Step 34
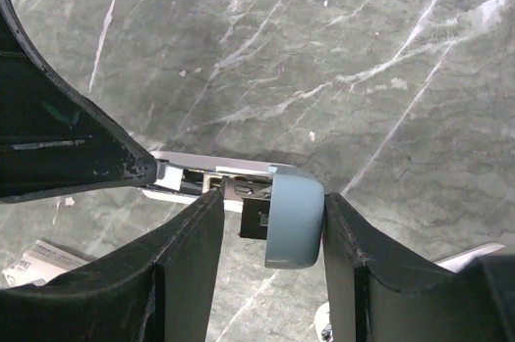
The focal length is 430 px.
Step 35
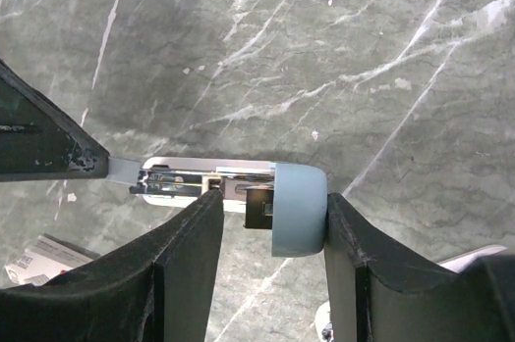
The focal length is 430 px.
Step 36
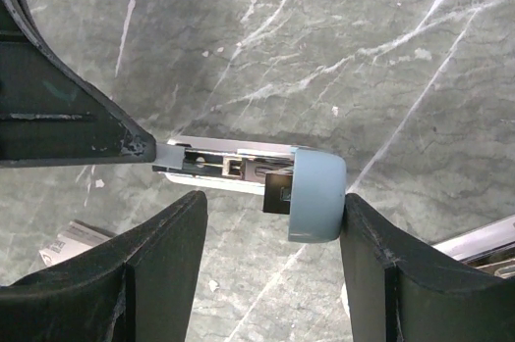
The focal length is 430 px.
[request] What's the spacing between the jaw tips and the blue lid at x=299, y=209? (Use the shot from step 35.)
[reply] 1.1 centimeters
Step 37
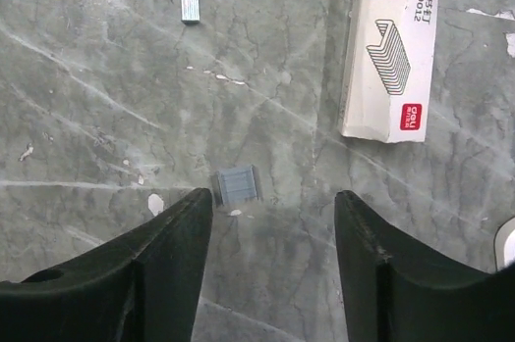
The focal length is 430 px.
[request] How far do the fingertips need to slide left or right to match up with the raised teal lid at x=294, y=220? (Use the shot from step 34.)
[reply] Right: 0.8 centimeters
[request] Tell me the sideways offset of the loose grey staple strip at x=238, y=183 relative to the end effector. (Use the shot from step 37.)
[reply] Left: 1.3 centimeters
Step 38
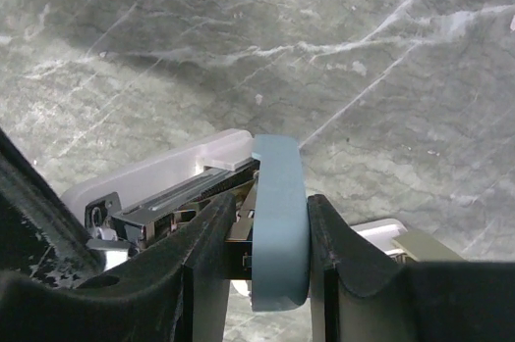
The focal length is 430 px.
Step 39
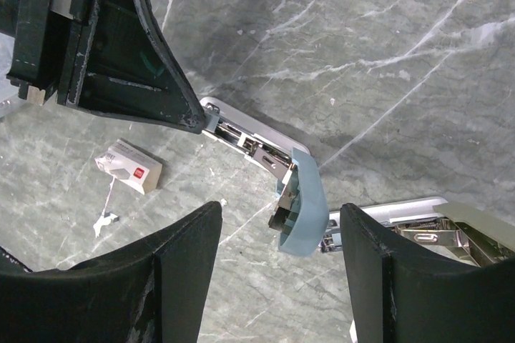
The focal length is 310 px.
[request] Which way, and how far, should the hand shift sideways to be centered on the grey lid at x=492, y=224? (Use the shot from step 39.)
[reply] Right: 11.4 centimeters
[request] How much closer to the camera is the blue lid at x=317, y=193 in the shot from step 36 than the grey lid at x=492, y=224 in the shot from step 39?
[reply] 4.4 centimeters
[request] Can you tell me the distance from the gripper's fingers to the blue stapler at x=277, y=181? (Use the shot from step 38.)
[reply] 0.9 centimeters
